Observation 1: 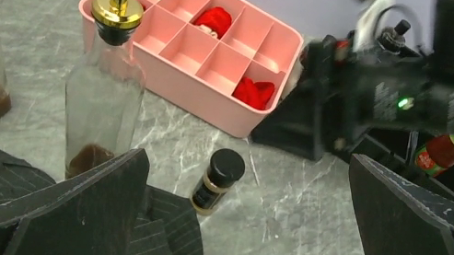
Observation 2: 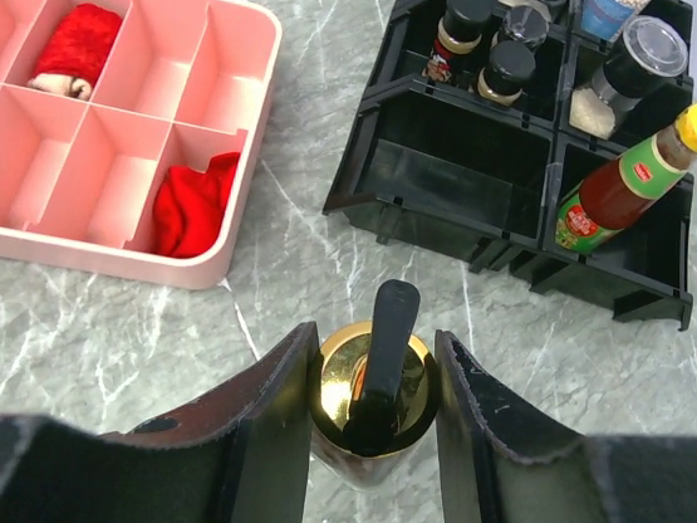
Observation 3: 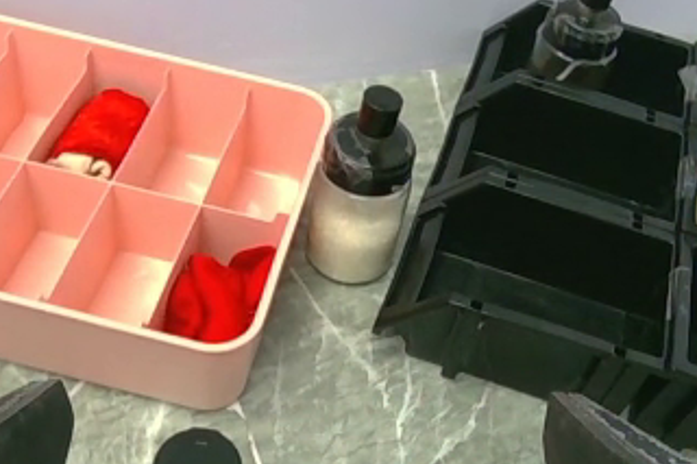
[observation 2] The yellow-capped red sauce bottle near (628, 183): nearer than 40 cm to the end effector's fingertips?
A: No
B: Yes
B: Yes
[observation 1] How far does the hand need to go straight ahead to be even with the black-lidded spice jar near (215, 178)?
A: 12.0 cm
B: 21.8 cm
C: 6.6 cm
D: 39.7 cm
A: 12.0 cm
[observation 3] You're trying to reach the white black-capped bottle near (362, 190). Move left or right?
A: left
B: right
B: right
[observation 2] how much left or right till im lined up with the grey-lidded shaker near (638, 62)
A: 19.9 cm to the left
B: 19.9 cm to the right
B: 19.9 cm to the right
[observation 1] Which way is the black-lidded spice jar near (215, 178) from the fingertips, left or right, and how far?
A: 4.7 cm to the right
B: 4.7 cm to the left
B: 4.7 cm to the left
